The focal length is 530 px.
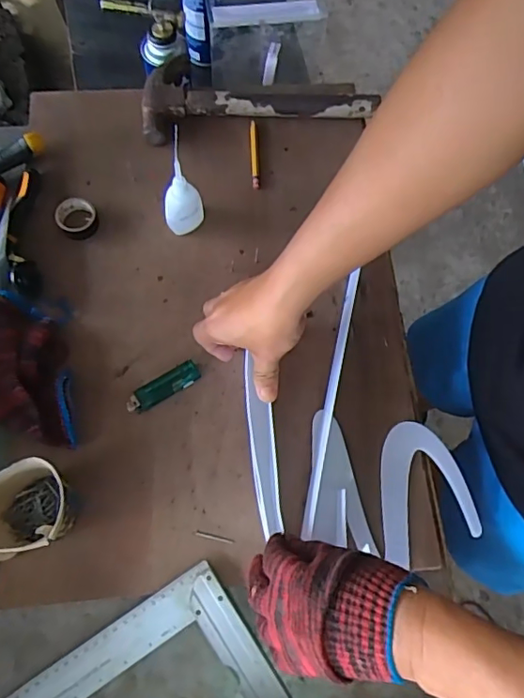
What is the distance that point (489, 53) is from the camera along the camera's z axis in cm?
27.1

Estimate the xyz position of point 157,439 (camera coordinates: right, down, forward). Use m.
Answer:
(-0.107, 0.093, 0.540)

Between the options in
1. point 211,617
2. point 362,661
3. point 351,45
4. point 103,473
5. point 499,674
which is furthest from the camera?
point 351,45

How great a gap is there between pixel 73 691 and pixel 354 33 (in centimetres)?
195.2

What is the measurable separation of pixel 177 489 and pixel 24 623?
184 mm

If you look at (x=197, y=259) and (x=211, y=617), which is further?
(x=197, y=259)

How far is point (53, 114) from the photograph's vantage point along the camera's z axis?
0.654 meters

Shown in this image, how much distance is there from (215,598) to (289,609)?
12.8cm

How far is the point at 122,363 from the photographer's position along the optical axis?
1.844 ft

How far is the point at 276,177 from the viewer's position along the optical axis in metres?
0.649

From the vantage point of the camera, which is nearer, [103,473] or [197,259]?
[103,473]

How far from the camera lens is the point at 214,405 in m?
0.554

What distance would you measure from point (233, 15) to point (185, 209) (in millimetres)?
306

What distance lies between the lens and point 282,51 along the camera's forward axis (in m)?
0.721

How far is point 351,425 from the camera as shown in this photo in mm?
547

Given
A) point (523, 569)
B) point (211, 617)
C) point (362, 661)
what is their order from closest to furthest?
point (362, 661) → point (211, 617) → point (523, 569)

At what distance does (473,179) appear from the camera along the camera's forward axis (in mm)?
335

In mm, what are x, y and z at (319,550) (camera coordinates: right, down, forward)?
(47, 163, 427)

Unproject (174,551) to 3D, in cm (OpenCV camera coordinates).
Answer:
(-8.4, 19.3, 50.5)

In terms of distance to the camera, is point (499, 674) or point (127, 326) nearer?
point (499, 674)

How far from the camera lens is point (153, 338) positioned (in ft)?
1.885

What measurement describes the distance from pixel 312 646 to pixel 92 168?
22.23 inches

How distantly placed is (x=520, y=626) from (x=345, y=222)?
120.1 centimetres
